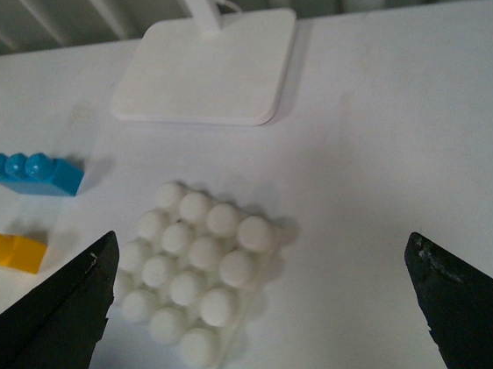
(1) which way to nudge the arm for the three-stud blue brick near (x=37, y=175), left or right
Solution: Left
(2) What's the remaining forward stroke to the three-stud blue brick near (x=37, y=175)?
Solution: 25.6 cm
